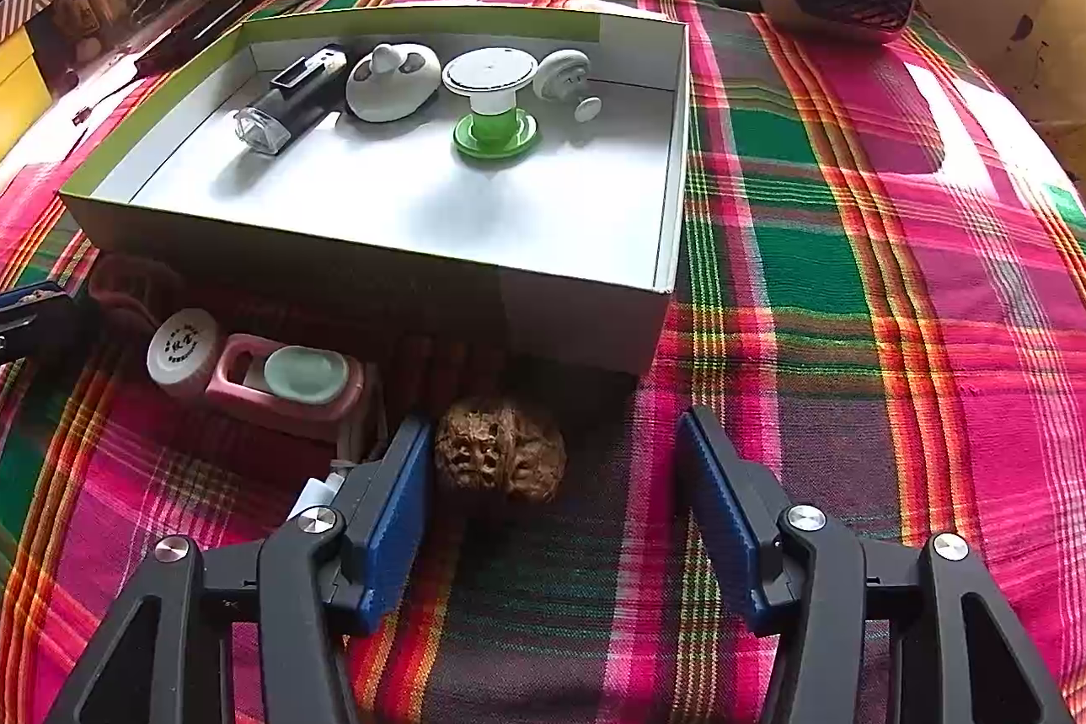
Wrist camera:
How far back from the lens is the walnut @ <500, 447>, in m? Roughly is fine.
The camera is 0.11 meters from the walnut @ <500, 447>.

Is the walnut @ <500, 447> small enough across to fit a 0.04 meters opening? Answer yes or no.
yes

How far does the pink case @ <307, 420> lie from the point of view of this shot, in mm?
Approximately 110 millimeters.

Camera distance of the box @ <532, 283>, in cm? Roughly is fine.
Maybe 11 centimeters.

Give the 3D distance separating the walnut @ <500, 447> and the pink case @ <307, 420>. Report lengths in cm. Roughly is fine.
About 5 centimeters.

